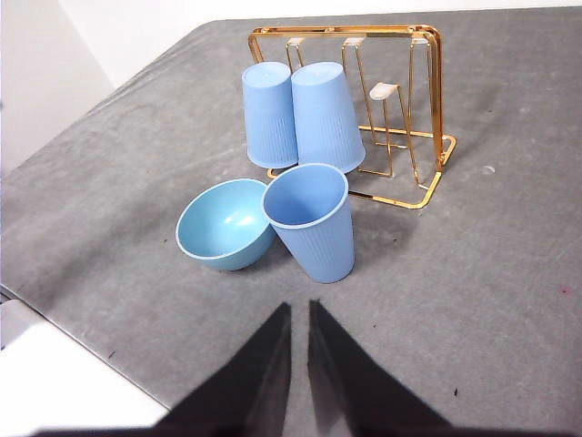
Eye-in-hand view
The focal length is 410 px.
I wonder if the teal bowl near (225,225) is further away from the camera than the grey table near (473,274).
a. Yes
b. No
a.
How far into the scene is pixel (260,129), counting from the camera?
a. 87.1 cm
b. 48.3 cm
b.
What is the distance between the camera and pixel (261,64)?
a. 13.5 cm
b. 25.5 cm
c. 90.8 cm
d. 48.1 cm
d.
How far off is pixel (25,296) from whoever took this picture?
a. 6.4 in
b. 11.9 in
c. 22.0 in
c.
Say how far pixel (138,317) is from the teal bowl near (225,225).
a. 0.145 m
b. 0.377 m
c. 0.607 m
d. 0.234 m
a.
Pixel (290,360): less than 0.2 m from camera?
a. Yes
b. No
a.
